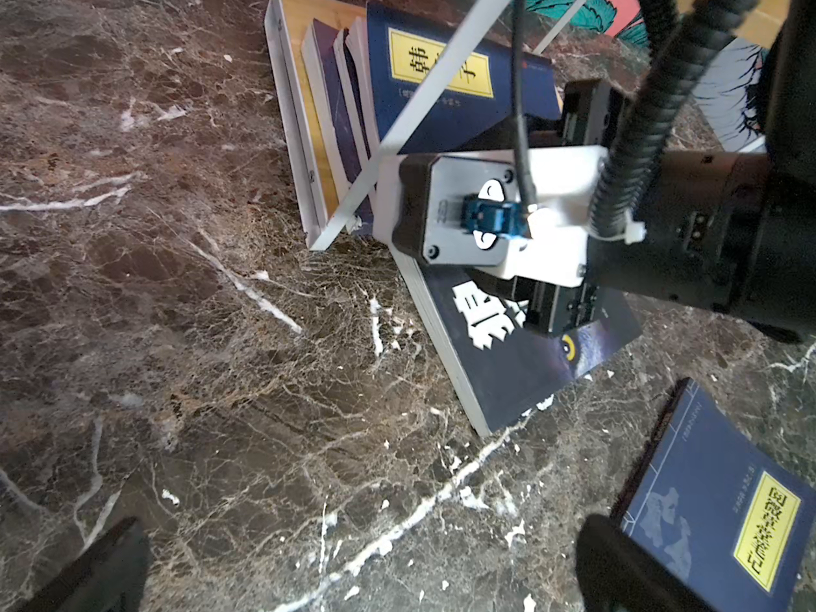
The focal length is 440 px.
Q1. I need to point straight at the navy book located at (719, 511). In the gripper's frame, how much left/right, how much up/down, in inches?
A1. 11.4 inches right, 8.5 inches down

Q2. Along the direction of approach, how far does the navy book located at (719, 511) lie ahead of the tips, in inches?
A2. 6.7 inches

